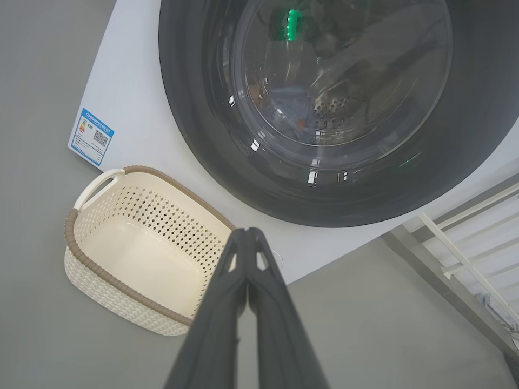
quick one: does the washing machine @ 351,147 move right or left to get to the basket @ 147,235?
Left.
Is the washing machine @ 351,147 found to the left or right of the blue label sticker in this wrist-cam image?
Right.
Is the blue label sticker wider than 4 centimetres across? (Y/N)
Y.
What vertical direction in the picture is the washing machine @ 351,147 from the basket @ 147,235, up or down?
Up.
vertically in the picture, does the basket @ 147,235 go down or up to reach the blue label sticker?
Up.
